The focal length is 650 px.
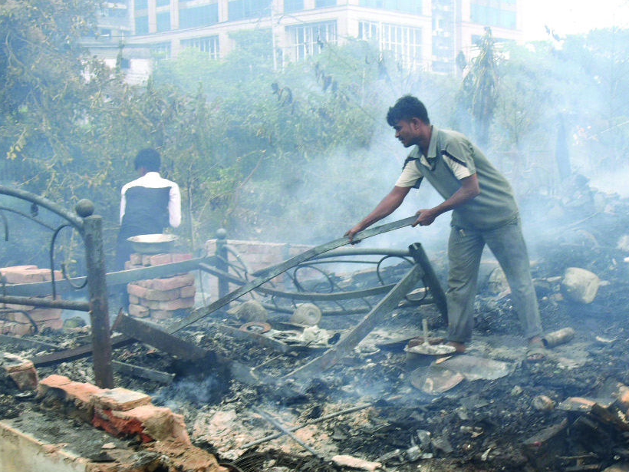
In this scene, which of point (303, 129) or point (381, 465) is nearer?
point (381, 465)

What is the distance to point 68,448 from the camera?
247 cm

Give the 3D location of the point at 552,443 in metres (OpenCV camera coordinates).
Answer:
(1.24, 1.08, 3.29)

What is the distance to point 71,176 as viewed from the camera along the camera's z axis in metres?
9.00

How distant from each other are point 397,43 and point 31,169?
38.3 metres

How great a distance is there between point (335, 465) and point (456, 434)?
71 cm

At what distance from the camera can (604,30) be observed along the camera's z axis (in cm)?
2229

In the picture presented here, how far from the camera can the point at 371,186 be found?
31.2 feet

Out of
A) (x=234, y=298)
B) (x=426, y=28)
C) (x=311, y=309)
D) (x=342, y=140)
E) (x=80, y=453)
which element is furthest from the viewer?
(x=426, y=28)

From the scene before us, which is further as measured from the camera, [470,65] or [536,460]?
[470,65]

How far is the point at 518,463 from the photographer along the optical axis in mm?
3221

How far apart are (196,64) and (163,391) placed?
119 ft

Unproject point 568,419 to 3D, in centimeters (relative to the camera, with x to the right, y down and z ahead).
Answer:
(136, 98, 335)

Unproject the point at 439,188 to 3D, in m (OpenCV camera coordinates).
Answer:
(1.00, -0.38, 5.05)

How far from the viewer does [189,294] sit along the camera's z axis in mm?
6094

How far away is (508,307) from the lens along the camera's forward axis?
20.5ft

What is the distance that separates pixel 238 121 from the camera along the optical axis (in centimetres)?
1019

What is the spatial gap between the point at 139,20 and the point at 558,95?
48.6 m

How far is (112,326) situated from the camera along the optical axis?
4516 mm

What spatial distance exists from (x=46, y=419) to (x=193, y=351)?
149 centimetres

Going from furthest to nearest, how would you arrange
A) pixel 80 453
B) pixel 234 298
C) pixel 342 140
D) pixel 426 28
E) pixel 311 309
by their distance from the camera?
pixel 426 28, pixel 342 140, pixel 311 309, pixel 234 298, pixel 80 453

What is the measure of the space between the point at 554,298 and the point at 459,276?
1.81 m

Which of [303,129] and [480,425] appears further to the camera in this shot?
[303,129]
